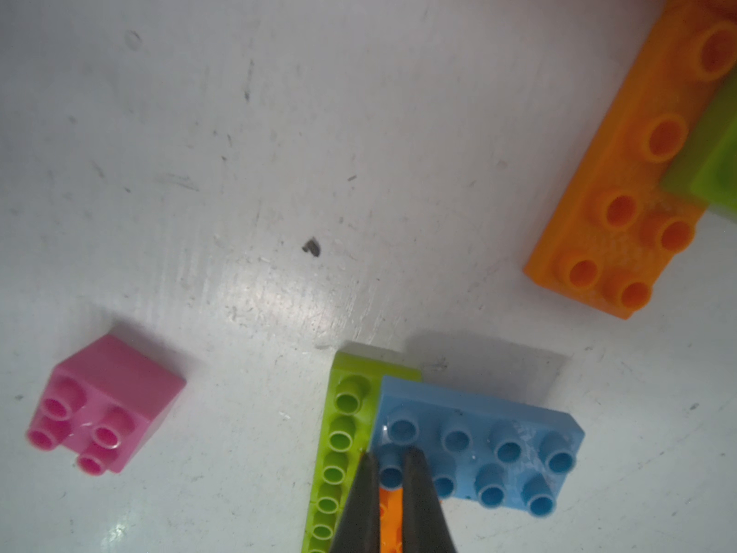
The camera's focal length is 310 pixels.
**Question:** Which lies at a shorter distance from the camera: the lego near (477, 460) or the point at (650, 370)? Answer in a sentence.
**Answer:** Of the lego near (477, 460) and the point at (650, 370), the one in front from the camera's view is the lego near (477, 460).

**Question:** Tell me how far into the scene the point at (532, 147) sits, measured from the camera. Tell me briefly.
**Answer:** The scene depth at the point at (532, 147) is 8.7 cm.

**Question:** Has the point at (260, 443) got more than 20 cm of space between it and the camera? Write 1 for yes and 0 for no.
**Answer:** 0

**Question:** The point at (154, 402) is how far from the camera? Answer in a sentence.
**Answer:** The estimated depth of the point at (154, 402) from the camera is 10.2 cm.

**Question:** The point at (464, 328) is how far from the camera? Answer in a sentence.
**Answer:** The image puts the point at (464, 328) at a depth of 10.6 cm.

**Question:** From where this photo was taken, how far away is the point at (669, 522)? Tell me briefly.
**Answer:** The depth of the point at (669, 522) is 14.0 cm.

**Question:** Looking at this photo, what's the depth of the point at (370, 191)? Tell me briefly.
**Answer:** The point at (370, 191) is at a depth of 9.0 cm.

**Question:** The lego near (477, 460) to the point at (154, 402), how far? Answer in a sentence.
**Answer:** The estimated distance from the point at (154, 402) to the lego near (477, 460) is 10.6 cm.

